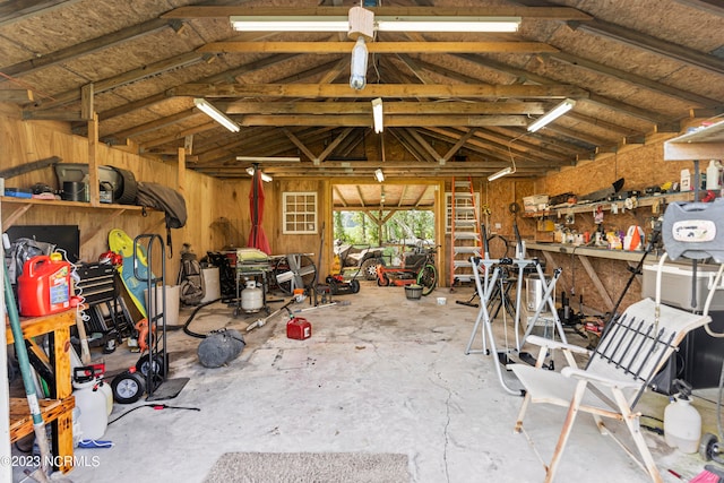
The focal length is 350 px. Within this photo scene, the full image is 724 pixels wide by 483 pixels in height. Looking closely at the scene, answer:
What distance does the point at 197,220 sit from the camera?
7.94 meters

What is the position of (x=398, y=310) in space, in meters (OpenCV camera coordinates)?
(0.67, 1.26, 6.31)

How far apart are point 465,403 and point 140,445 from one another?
2476mm

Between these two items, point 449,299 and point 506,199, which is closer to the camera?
point 449,299

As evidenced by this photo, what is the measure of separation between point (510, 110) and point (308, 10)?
3043mm

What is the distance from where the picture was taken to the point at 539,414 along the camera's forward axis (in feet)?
9.11

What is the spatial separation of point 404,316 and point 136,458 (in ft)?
14.0

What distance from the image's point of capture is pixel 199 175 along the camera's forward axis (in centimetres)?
809

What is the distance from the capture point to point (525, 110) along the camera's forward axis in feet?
15.6

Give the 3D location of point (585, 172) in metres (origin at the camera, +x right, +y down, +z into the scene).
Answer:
(4.28, -1.32, 6.62)

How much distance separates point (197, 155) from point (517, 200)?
770 cm

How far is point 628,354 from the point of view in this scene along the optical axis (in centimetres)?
249

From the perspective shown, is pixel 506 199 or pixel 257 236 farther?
pixel 506 199

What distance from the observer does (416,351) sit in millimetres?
4195

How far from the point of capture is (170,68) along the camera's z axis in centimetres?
377

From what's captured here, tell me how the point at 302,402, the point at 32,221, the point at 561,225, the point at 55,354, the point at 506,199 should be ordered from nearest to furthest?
the point at 55,354, the point at 302,402, the point at 32,221, the point at 561,225, the point at 506,199

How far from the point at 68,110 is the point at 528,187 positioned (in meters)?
9.15

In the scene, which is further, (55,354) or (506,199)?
(506,199)

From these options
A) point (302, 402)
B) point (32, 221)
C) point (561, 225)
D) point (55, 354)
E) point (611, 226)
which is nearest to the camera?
point (55, 354)

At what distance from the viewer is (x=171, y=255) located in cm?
658

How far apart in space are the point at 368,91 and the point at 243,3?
1.62 meters

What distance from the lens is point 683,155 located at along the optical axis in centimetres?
252

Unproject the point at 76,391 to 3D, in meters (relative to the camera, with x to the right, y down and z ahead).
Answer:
(-1.98, 1.04, 2.39)
